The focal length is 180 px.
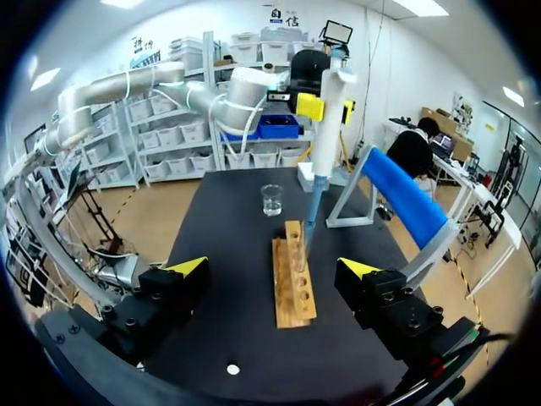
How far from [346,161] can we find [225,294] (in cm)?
254.4

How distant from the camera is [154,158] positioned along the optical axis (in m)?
2.137

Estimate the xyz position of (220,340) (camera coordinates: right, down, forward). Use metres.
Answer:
(-0.112, 0.296, 0.268)

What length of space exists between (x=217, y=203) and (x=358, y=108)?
247.4 cm

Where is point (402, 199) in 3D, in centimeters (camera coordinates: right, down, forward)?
(23.3, 0.3, 26.3)

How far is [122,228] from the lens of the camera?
1.477 metres

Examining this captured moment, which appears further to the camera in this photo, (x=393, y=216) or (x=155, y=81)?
(x=393, y=216)

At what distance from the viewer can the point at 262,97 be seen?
0.362 meters

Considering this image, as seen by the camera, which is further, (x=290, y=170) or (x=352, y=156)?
(x=352, y=156)

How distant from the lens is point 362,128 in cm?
233.5

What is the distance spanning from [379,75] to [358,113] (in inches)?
29.16

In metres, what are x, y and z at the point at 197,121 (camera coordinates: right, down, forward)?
(-0.891, -0.884, 1.804)

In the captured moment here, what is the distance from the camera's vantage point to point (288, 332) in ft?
0.943

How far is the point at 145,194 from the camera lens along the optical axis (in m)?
1.997

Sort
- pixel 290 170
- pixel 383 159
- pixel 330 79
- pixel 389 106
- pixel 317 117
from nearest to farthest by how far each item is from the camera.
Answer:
1. pixel 330 79
2. pixel 317 117
3. pixel 383 159
4. pixel 290 170
5. pixel 389 106

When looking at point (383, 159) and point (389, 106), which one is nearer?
point (383, 159)

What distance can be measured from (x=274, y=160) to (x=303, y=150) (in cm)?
47.3

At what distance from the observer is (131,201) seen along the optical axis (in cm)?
186.6

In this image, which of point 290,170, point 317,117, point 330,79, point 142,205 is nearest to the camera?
point 330,79

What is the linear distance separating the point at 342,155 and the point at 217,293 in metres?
2.563

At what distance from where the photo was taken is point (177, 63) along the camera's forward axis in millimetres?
439

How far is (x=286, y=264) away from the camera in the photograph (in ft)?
1.355

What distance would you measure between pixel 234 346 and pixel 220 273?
0.191m
